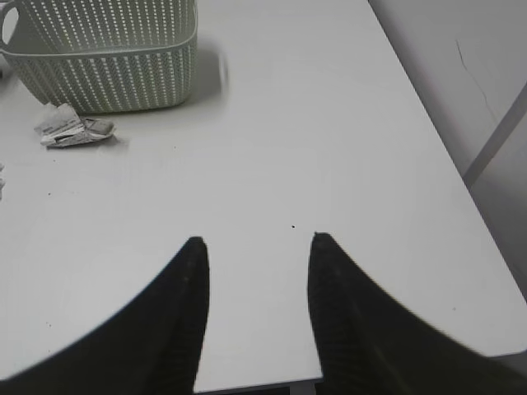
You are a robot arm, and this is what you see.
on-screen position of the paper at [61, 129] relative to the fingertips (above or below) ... above
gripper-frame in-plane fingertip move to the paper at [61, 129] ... left: 21.0cm, down: 5.7cm
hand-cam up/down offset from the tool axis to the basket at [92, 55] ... up: 2.1cm
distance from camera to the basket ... 40.0cm
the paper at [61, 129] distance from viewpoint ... 43.9cm
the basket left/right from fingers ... left: 16.0cm
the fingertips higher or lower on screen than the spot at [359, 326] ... higher
